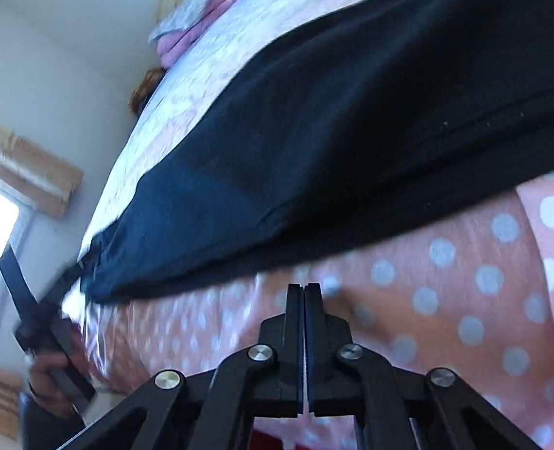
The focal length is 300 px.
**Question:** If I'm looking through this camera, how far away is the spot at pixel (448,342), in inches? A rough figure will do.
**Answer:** 3 in

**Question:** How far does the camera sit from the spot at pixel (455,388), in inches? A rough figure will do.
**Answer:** 2 in

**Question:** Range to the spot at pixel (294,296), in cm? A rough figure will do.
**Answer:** 12 cm

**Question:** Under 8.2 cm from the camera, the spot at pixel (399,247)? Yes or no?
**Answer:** No

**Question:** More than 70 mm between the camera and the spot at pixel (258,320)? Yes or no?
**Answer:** Yes

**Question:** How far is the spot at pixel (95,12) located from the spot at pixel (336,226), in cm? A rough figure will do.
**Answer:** 239 cm

